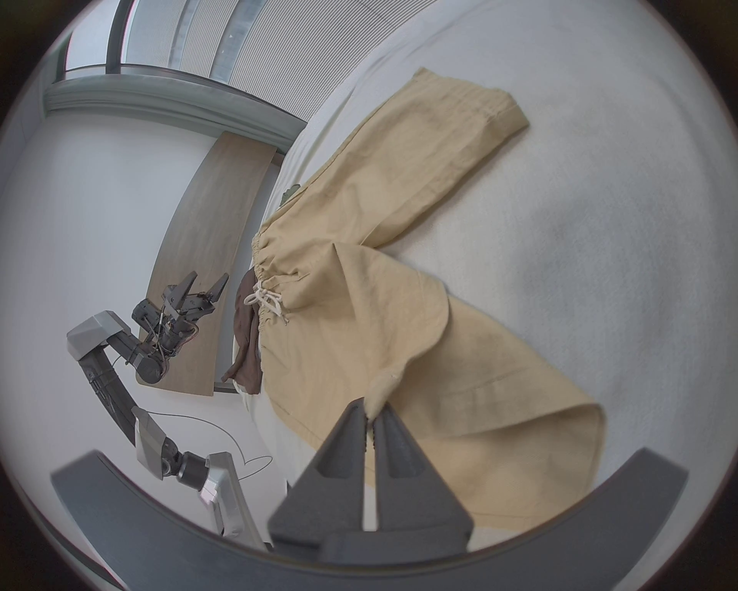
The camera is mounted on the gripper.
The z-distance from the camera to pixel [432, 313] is 10.6 centimetres.
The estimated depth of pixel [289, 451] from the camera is 24.8 centimetres.
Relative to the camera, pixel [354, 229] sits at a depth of 19.3 centimetres.
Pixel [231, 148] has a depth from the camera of 89.5 centimetres.
